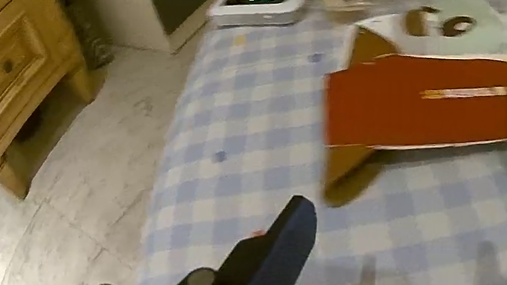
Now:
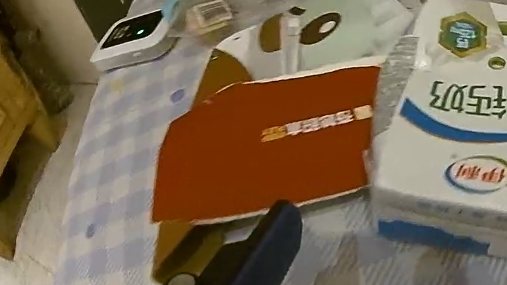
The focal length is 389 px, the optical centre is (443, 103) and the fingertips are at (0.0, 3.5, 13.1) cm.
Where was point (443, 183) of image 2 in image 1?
out of view
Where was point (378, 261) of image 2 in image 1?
out of view
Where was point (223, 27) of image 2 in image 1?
[360, 10]
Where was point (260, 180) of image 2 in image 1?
[426, 124]
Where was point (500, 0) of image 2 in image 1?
out of view
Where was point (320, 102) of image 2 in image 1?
[468, 79]
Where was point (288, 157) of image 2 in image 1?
[447, 111]
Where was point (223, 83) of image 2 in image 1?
[381, 52]
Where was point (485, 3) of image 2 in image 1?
out of view
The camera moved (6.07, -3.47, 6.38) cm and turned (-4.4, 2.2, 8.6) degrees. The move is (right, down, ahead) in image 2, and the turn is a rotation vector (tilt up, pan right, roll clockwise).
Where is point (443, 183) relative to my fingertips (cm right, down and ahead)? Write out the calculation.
Same point in image 1: out of view, so can't triangulate
Depth by eye ~ 11.6 cm
Right of the camera = (x - centre x) * depth / focal length = (443 - 443) * 11.6 / 389 = 0.0 cm
Down from the camera = (y - centre y) * depth / focal length = (183 - 103) * 11.6 / 389 = 2.4 cm
From the fingertips = (right, down, depth) - fingertips = (0.0, 2.4, 11.6) - (0.0, 3.5, 13.1) = (0.0, -1.1, -1.5) cm
If I closed now, would that point be between the fingertips? maybe
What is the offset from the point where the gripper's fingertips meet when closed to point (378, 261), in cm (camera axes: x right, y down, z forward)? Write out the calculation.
Same point in image 1: out of view, so can't triangulate
Depth by eye ~ 14.3 cm
Right of the camera ~ -2.6 cm
Down from the camera ~ 6.3 cm
From the fingertips = (right, down, depth) - fingertips = (-2.6, 6.3, 14.3) - (0.0, 3.5, 13.1) = (-2.6, 2.8, 1.2) cm
If I closed now, would that point be between the fingertips? no
